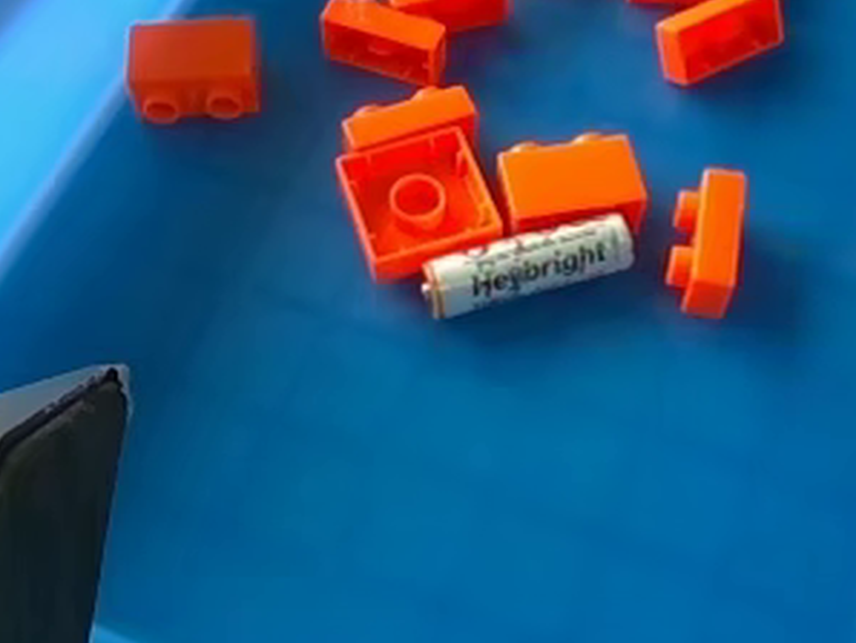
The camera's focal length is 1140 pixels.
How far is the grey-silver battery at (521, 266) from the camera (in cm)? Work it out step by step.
Actual span: about 4.6 cm
Edge pixels: (423, 293), (631, 236)
Apparent span = sqrt((631 - 423)^2 + (293 - 236)^2) = 216 px
Depth = focal length * actual span / apparent span = 1140 * 4.6 / 216 = 24.3 cm
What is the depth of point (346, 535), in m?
0.227
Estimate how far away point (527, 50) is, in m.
0.281
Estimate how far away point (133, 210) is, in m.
0.263
